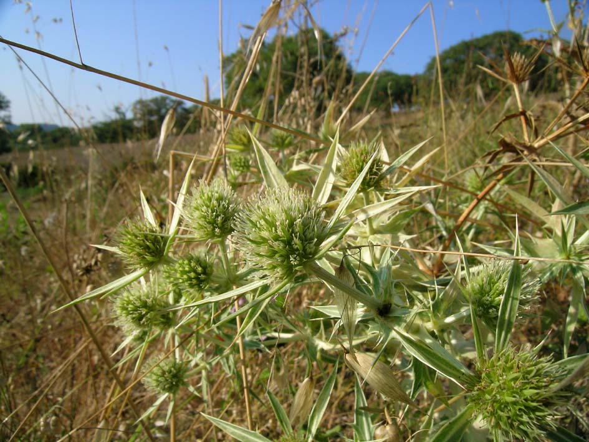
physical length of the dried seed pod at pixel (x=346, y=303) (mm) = 21
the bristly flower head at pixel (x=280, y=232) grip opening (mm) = 20
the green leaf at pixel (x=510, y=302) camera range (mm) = 97
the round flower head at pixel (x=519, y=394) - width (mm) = 20
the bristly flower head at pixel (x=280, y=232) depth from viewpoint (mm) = 99
